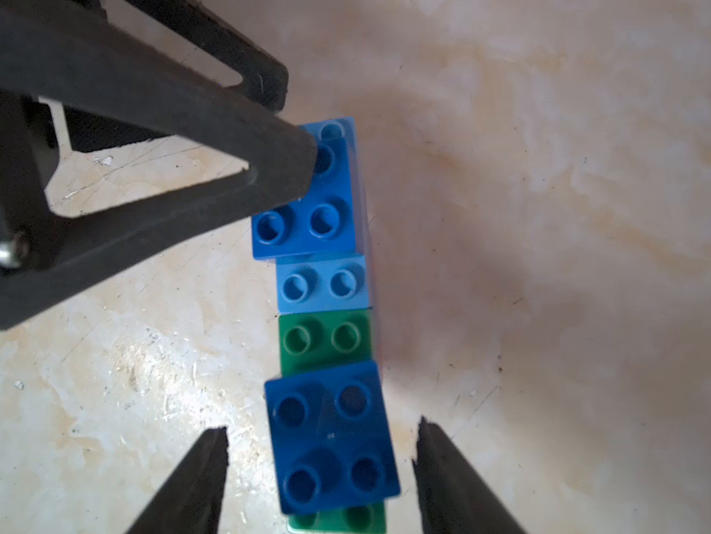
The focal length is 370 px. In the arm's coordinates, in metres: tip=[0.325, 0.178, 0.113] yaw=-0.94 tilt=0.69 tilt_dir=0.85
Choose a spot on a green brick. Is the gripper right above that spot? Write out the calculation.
Green brick: at (325, 339)
Spot straight below the gripper: (319, 457)
Offset right in the picture ≈ 0.000 m
Offset up in the picture ≈ 0.027 m
Picture right, in the arm's axes = (cos(yaw), sin(yaw)) = (cos(-0.94), sin(-0.94)) = (0.590, -0.808)
Picture up, in the arm's axes = (-sin(yaw), cos(yaw)) = (0.808, 0.590)
Move = offset right × picture right + offset up × picture up = 0.000 × (0.590, -0.808) + 0.027 × (0.808, 0.590) = (0.022, 0.016) m
Goal = tip + move = (0.325, 0.178) + (0.022, 0.016) = (0.347, 0.194) m
Length of the move = √(0.022² + 0.016²) = 0.027 m
Lined up (within 0.02 m)? 0.027 ≥ 0.02, so no
